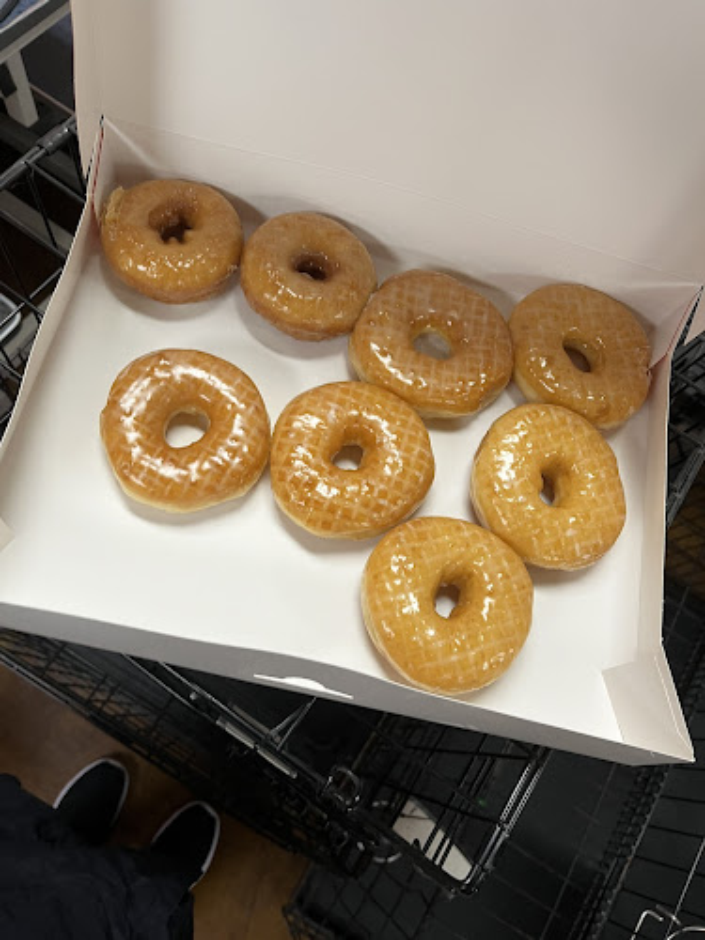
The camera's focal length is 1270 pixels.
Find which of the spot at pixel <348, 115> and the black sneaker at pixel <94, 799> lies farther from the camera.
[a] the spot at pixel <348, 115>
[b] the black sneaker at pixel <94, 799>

[b] the black sneaker at pixel <94, 799>

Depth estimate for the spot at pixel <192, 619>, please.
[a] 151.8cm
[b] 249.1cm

[a] 151.8cm

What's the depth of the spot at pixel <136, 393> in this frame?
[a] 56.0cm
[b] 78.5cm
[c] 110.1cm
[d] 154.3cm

[d] 154.3cm

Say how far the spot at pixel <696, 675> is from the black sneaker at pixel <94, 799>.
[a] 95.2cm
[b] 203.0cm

[a] 95.2cm

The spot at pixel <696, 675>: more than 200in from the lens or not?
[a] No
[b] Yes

[a] No

